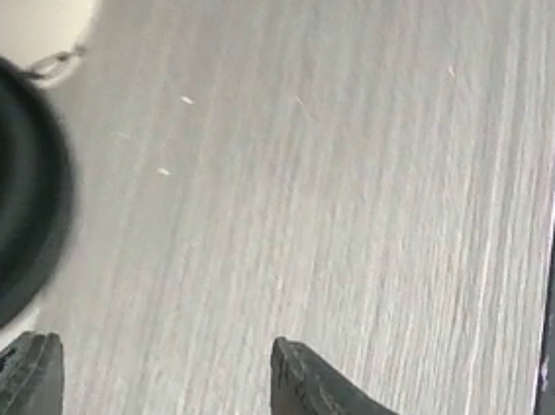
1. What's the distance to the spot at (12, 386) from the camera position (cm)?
10.9 centimeters
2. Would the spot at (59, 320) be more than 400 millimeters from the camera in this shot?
nope
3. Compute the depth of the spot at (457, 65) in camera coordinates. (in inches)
14.7 inches
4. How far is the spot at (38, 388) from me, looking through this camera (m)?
0.117 meters
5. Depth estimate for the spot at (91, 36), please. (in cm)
33.2 centimeters
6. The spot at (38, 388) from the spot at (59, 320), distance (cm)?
18.1 centimeters
